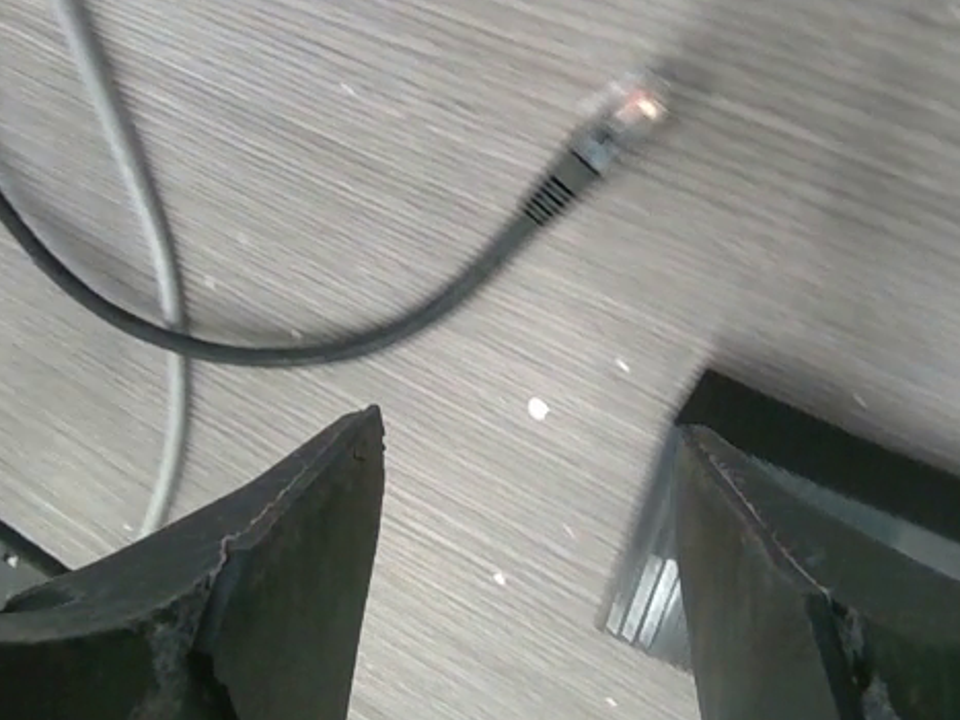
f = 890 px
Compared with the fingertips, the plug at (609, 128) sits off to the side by 1.9 centimeters right.
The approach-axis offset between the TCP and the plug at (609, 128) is 8.0 centimeters.
